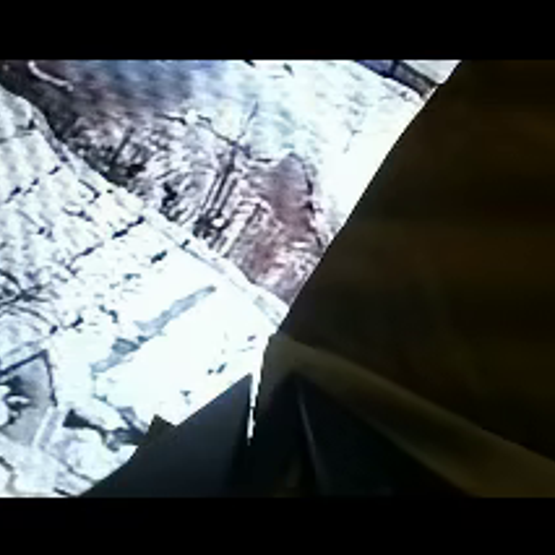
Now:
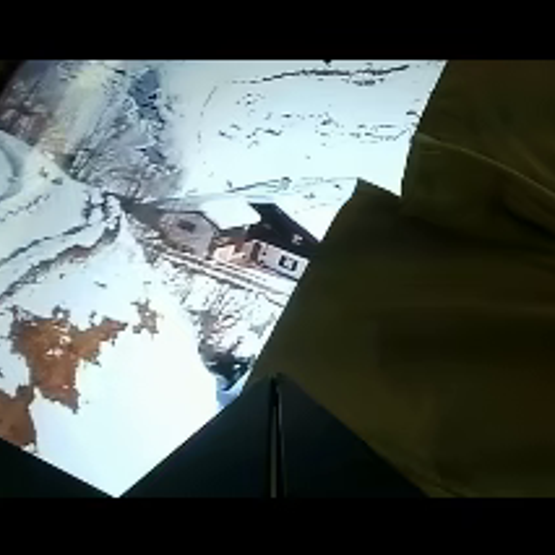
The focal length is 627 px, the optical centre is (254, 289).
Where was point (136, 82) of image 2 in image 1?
out of view
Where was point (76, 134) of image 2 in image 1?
out of view
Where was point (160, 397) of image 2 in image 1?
out of view
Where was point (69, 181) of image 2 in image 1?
out of view
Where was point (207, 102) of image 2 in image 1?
out of view
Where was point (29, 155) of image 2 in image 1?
out of view
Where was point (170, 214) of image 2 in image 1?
out of view
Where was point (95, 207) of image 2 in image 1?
out of view
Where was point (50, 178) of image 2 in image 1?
out of view
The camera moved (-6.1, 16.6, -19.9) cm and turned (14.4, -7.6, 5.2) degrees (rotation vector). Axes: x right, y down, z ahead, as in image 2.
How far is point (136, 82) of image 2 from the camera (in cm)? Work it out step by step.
In image 1: out of view, so can't triangulate
Depth ~ 49.4 cm
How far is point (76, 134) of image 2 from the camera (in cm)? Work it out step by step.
In image 1: out of view, so can't triangulate
Depth ~ 49.0 cm
